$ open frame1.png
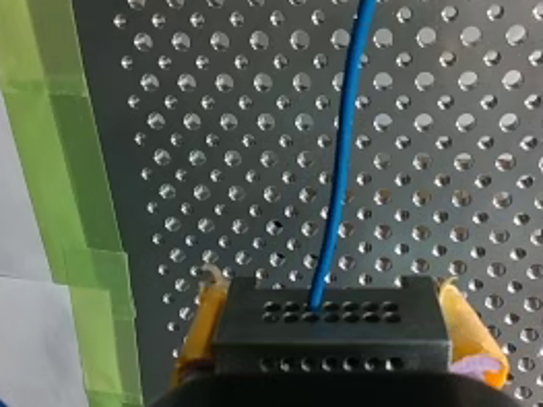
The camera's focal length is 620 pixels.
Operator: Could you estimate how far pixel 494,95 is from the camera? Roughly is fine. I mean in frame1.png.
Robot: approx. 289 mm
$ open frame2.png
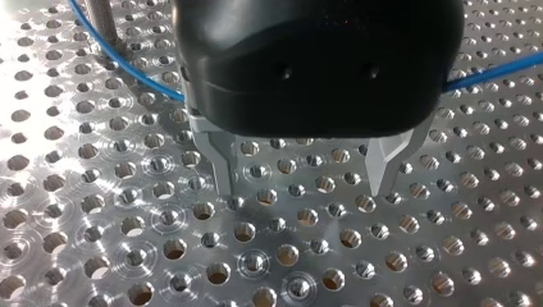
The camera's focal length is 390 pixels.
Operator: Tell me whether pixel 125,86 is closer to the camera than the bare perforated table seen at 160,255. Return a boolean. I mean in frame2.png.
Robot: false
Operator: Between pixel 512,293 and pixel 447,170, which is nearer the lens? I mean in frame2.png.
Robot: pixel 512,293
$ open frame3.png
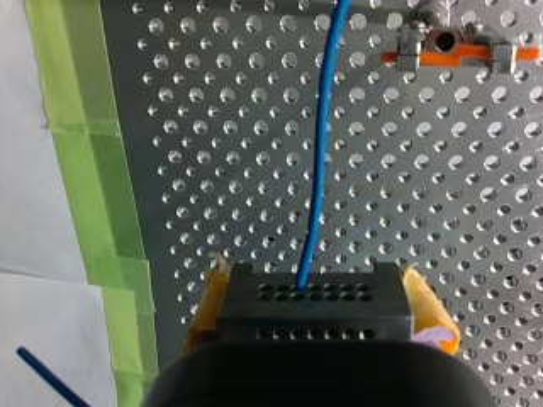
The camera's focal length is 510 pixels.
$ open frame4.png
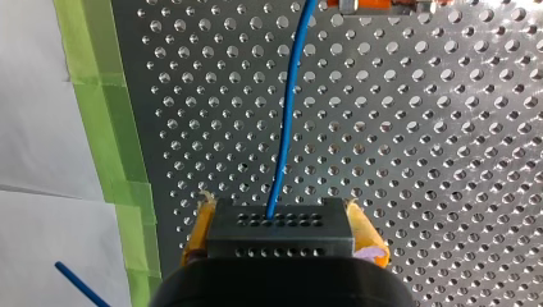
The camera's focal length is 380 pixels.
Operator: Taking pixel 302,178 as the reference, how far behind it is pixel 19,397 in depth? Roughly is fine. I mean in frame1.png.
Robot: approx. 123 mm
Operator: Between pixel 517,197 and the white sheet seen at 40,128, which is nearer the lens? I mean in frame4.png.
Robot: pixel 517,197
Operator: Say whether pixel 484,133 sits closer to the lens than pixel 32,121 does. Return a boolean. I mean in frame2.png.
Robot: false
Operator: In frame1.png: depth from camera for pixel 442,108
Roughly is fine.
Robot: approx. 297 mm
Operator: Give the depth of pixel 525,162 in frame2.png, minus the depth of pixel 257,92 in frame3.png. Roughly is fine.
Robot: -112 mm
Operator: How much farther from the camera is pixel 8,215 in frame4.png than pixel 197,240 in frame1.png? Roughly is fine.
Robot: 60 mm
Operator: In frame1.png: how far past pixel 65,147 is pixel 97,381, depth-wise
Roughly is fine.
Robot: approx. 68 mm
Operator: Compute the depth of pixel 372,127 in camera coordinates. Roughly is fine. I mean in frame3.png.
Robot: approx. 306 mm
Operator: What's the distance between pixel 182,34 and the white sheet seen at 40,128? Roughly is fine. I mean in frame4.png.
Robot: approx. 172 mm
